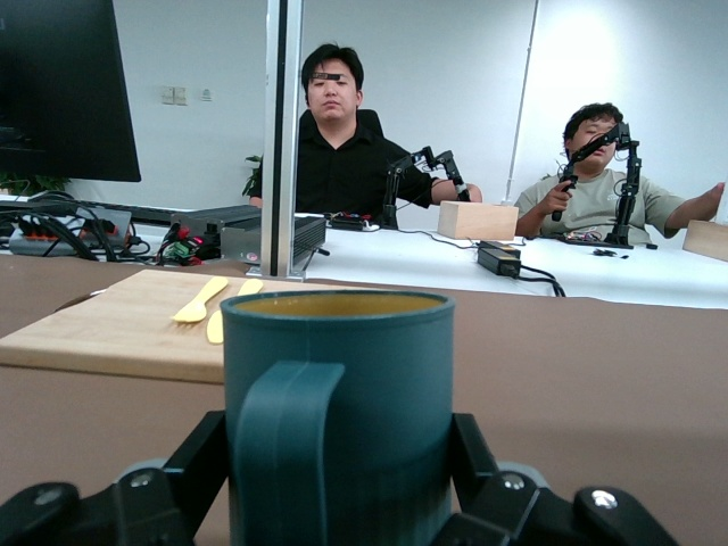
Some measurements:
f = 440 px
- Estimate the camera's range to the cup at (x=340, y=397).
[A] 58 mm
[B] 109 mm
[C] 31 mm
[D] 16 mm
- [B]
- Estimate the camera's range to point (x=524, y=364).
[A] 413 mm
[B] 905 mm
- [A]
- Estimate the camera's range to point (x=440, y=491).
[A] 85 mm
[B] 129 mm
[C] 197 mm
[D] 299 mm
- [B]
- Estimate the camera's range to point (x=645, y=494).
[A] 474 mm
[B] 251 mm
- [B]
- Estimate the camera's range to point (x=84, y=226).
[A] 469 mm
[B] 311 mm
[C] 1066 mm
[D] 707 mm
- [D]
